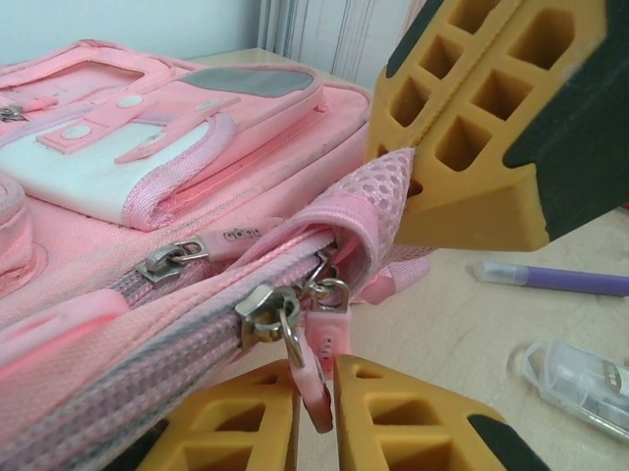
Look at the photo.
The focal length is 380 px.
Input: From the camera, how far is the spot at pixel (x=159, y=158)?
A. 24 cm
B. 9 cm
C. 15 cm
Output: C. 15 cm
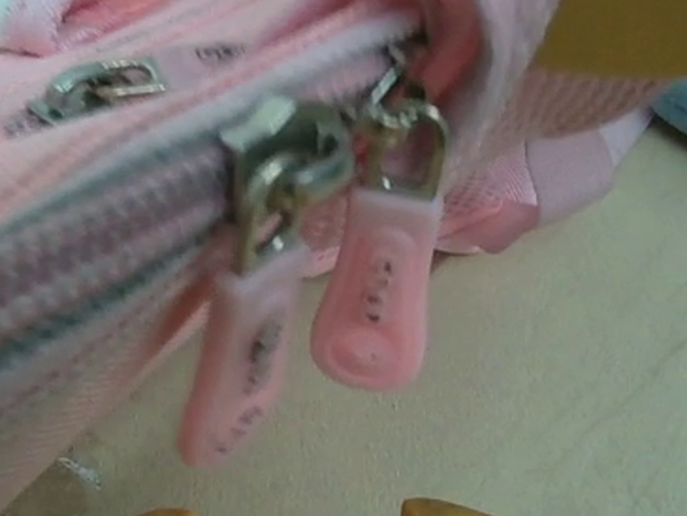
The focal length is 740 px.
Input: From the camera, how far is the spot at pixel (x=522, y=332)?
A. 15 cm
B. 22 cm
Output: B. 22 cm
